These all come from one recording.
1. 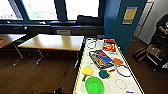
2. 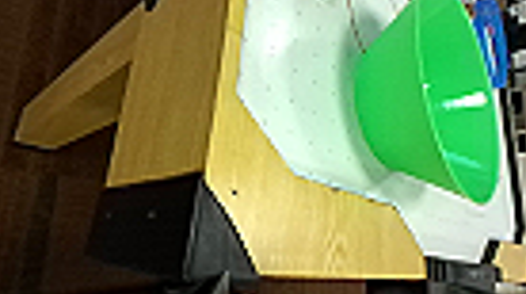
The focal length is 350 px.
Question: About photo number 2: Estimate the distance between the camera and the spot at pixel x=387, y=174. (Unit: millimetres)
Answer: 353mm.

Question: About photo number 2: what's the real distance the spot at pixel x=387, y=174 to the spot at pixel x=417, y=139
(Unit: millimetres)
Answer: 90mm.

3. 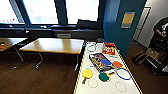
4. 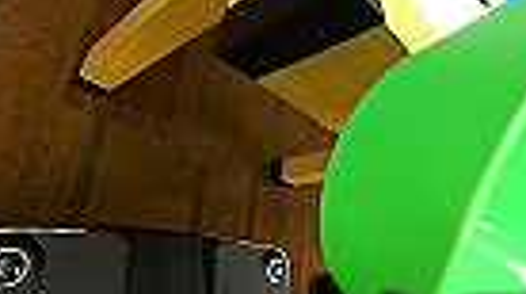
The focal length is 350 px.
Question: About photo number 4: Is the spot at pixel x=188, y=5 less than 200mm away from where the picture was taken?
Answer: No.

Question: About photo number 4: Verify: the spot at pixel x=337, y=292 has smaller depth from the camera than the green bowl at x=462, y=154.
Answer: No.

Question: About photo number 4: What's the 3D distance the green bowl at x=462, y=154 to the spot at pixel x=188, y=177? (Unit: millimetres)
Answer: 1021mm.

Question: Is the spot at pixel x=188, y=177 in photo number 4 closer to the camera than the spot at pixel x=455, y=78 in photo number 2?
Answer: No.

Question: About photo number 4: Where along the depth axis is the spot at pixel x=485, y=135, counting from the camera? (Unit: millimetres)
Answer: 78mm.

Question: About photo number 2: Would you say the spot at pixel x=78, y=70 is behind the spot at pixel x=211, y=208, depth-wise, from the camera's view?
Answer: Yes.

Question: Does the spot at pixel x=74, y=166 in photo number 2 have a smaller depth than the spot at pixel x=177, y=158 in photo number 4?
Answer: Yes.

